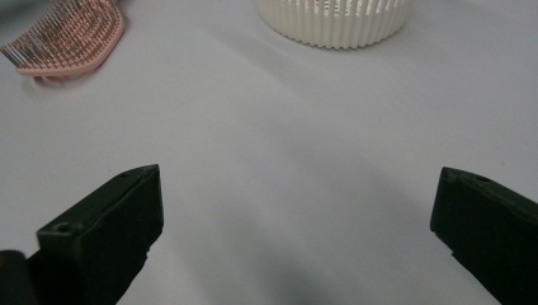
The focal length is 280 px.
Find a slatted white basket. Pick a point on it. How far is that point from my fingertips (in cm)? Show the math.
Where the fingertips would meet: pixel (290, 168), depth ≈ 11.2 cm
Slatted white basket: pixel (328, 23), depth ≈ 21.6 cm
Ahead = object depth - fingertip depth = 21.6 - 11.2 = 10.4 cm
Right of the fingertips ≈ 3.8 cm
Down from the fingertips ≈ -10.8 cm
Total distance = √(ahead² + right² + down²) = √(10.4² + 3.8² + (-10.8)²) = 15.5 cm
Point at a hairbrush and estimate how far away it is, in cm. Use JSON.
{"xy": [64, 47], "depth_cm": 26.0}
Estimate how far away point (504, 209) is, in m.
0.065
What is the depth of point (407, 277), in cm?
13.5
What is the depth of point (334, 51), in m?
0.238
